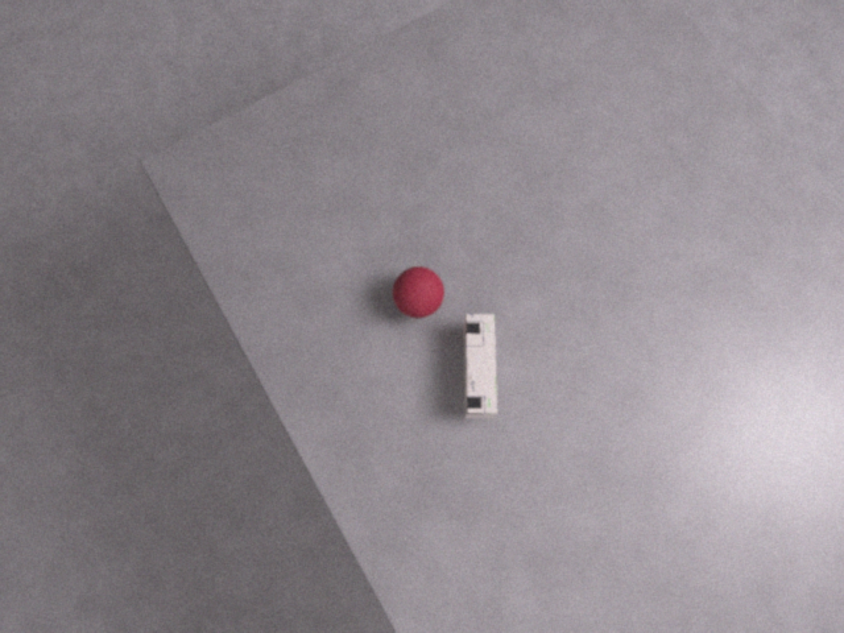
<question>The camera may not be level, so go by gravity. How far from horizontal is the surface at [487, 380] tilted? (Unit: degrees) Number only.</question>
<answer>0</answer>
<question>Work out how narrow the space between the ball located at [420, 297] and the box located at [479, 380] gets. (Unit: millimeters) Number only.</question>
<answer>35</answer>
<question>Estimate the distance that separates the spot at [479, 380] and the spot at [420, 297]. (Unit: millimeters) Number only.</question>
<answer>125</answer>
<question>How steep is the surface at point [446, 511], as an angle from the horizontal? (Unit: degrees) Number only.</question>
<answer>0</answer>
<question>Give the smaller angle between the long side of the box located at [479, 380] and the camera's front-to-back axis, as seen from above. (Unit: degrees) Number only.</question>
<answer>1</answer>
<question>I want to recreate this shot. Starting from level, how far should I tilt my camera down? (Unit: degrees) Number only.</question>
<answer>74</answer>
